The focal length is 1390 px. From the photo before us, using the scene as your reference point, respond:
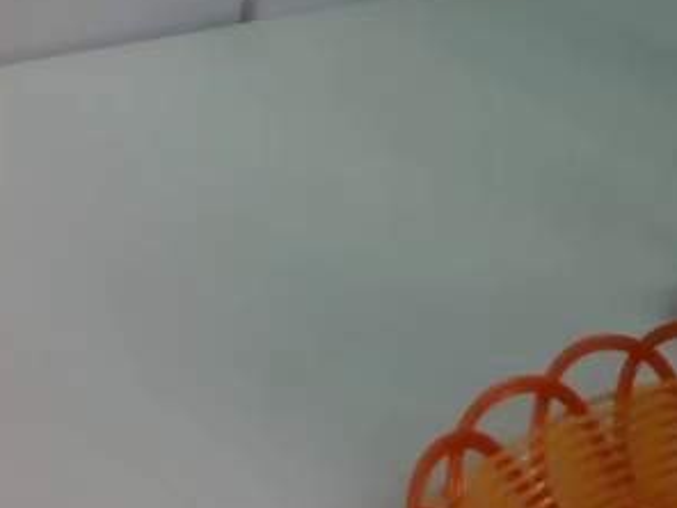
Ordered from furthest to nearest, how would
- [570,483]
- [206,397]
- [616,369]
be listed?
1. [616,369]
2. [206,397]
3. [570,483]

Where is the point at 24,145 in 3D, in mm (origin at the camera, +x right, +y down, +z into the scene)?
(-101, -36, 466)

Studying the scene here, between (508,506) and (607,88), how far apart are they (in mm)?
356

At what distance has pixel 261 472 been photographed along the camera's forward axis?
33.1 centimetres

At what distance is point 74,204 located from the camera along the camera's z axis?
0.43 meters

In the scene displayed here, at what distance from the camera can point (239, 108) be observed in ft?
1.72

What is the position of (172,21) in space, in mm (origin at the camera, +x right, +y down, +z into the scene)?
(-67, -95, 574)

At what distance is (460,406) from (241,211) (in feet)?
0.38

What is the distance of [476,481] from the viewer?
291mm

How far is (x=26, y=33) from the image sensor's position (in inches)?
20.51

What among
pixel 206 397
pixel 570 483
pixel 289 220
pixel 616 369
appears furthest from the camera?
pixel 289 220

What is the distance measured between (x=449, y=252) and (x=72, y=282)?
0.394 ft

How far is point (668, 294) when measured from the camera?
44.6cm

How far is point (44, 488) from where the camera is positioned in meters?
0.32

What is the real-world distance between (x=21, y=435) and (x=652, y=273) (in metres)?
0.22

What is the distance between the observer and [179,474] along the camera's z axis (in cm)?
32.6

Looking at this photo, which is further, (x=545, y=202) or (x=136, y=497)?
(x=545, y=202)

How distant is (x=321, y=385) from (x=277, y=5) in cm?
28.8

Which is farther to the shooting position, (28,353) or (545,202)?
(545,202)

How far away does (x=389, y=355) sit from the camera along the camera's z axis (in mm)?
385

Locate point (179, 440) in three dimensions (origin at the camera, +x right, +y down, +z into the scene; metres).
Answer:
(-0.037, 0.044, 0.337)

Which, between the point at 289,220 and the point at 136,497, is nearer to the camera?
the point at 136,497

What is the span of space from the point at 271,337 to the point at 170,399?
0.04 metres
